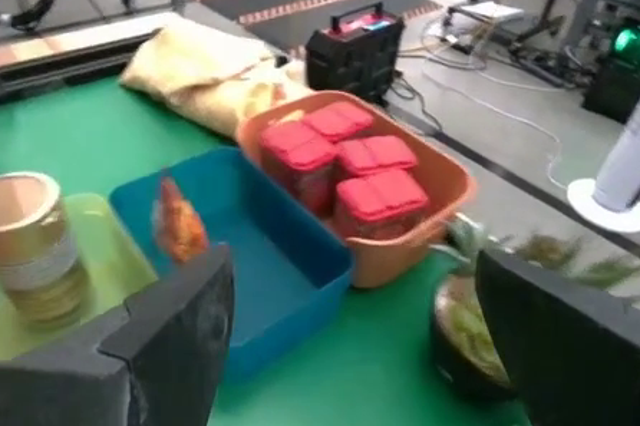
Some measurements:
Query: How far in front of the end effector tip, along its axis, is the tan cylinder?
A: 2.1 cm
B: 18.0 cm
C: 8.8 cm
D: 4.3 cm
Result: B
Query: Estimate the gripper-frame move that brings the fingertips to the potted plant.
A: right: 8.7 cm, down: 15.4 cm, forward: 15.1 cm
B: left: 8.7 cm, up: 15.4 cm, forward: 15.1 cm
C: right: 8.7 cm, up: 15.4 cm, forward: 15.1 cm
D: left: 8.7 cm, down: 15.4 cm, forward: 15.1 cm
Result: A
Query: What direction, left or right, puts the gripper in line with the blue tray at 292,258?
A: right
B: left
Result: B
Query: How far forward along the gripper's pointing direction does the blue tray at 292,258 sit relative to the gripper's fingertips?
A: 27.9 cm
B: 43.4 cm
Result: A
